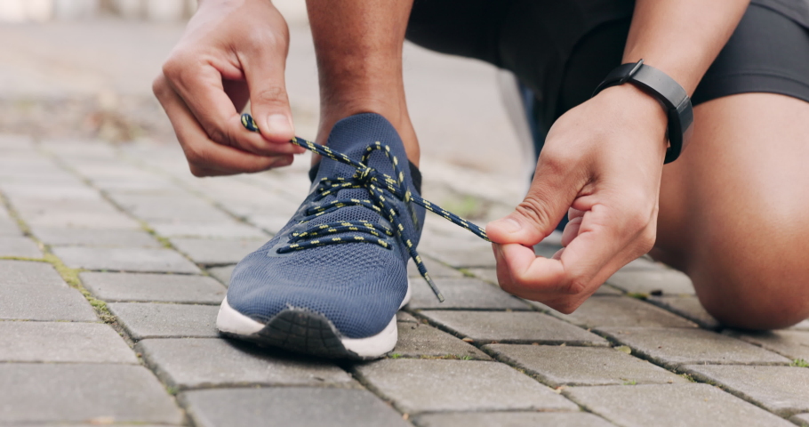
Find the distance between the sneaker at x=335, y=253 and the camera. I need it in inches.

29.4 inches

For the shoelace at x=377, y=204 and the rubber outsole at x=307, y=333, which is farther from the camera?

the shoelace

From where this photo was taken, how far away is the grey paving brick at x=458, y=387? I need it in inches.

26.6 inches

Under 40 inches from the camera, the black watch at x=663, y=96?

yes

How far away from the viewer does the surface at x=576, y=275 sit? I need it in inches.

27.4 inches

